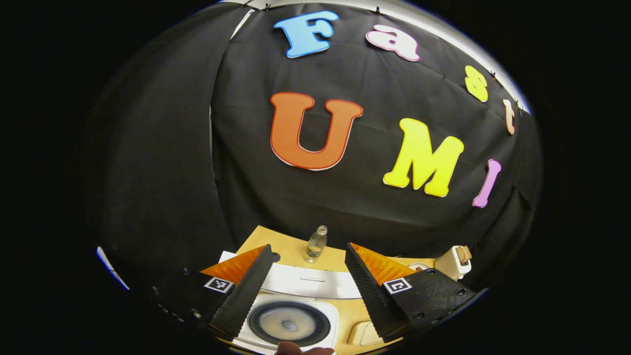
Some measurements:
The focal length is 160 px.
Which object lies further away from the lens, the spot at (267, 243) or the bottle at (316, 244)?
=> spot at (267, 243)
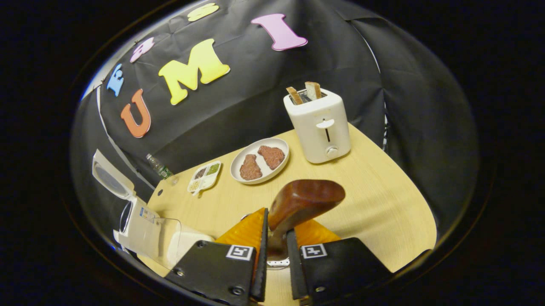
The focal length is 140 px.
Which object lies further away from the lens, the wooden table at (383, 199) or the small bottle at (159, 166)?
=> small bottle
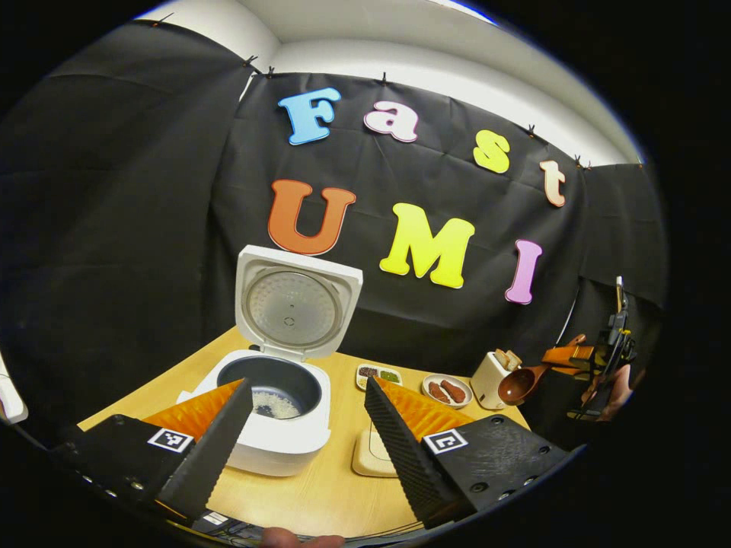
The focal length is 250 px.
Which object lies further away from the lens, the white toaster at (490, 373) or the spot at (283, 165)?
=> spot at (283, 165)
